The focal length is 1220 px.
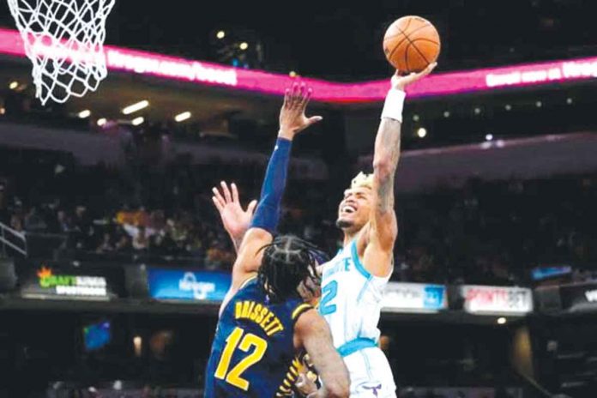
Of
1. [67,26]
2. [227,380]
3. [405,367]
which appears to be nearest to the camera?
[227,380]

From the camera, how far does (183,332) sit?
22.8 m

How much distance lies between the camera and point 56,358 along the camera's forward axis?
20516mm

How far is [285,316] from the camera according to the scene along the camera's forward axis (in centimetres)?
488

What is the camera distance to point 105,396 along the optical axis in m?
17.5

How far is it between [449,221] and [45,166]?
9.23 m

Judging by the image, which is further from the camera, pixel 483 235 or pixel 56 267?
pixel 483 235

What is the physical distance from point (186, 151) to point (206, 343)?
4.58 metres

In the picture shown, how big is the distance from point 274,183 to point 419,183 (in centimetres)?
2341

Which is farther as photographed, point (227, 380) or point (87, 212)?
point (87, 212)

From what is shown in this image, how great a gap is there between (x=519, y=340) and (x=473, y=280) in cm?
343

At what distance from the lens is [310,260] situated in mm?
4898

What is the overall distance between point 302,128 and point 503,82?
20706 millimetres

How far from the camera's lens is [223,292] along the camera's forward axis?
19.8 meters

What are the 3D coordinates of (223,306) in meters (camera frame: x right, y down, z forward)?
(-0.32, 0.45, 5.14)

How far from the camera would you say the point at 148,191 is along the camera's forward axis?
22.9 m

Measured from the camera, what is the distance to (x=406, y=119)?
28.6 metres

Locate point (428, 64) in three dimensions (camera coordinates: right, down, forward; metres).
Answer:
(0.70, -0.72, 6.54)

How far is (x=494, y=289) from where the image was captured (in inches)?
930

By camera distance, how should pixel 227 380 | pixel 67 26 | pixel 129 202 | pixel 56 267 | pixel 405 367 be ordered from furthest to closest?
pixel 405 367 > pixel 129 202 > pixel 56 267 > pixel 67 26 > pixel 227 380

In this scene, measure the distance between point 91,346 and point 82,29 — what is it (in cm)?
982

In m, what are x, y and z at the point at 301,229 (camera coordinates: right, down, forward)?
(0.06, 0.59, 23.69)

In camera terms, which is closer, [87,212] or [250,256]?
[250,256]
